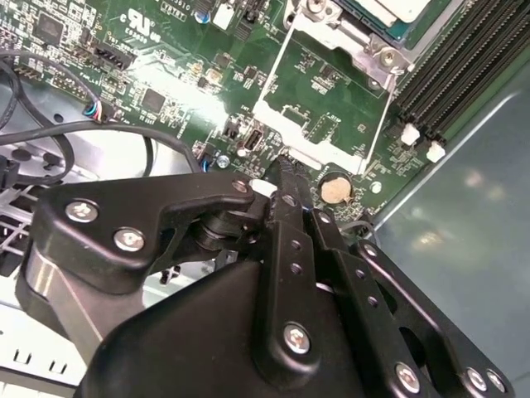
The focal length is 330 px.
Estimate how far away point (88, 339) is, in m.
0.061
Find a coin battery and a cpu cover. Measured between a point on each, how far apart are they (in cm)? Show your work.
Coin battery: pixel (335, 191), depth ≈ 21.1 cm
Cpu cover: pixel (271, 74), depth ≈ 17.4 cm
Gap in the image plane ≈ 7.4 cm
Depth gap = 21.1 − 17.4 = 3.7 cm
Total distance = √(gap in the image plane² + depth gap²) = √(7.4² + 3.7²) = 8.3 cm
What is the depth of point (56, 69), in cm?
17.4
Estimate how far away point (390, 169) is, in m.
0.209
